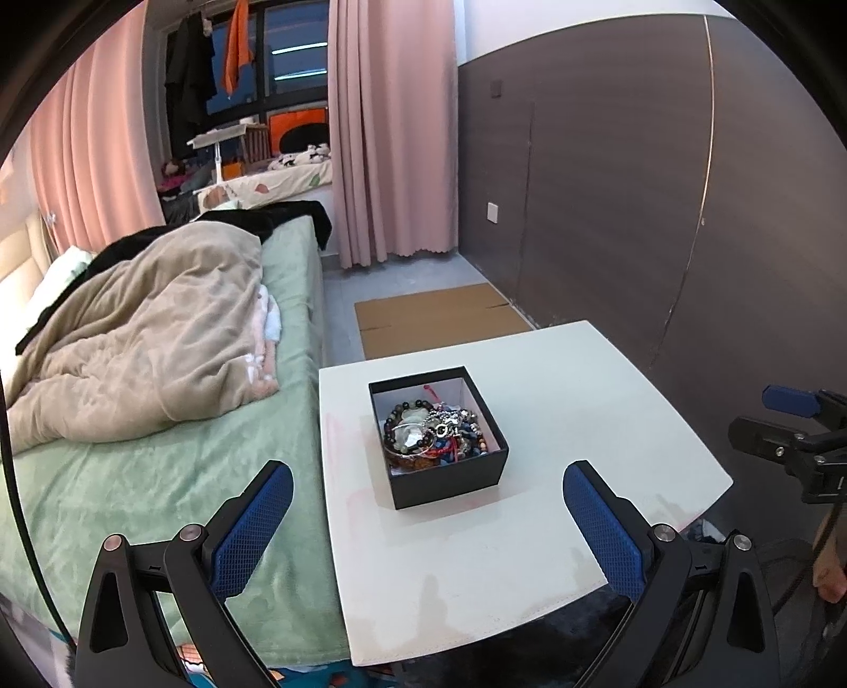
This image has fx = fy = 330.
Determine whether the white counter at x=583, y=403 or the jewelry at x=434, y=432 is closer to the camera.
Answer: The jewelry
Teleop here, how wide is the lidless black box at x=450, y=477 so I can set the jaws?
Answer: Approximately 4.4in
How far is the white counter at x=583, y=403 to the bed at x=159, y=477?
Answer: Approximately 21.3in
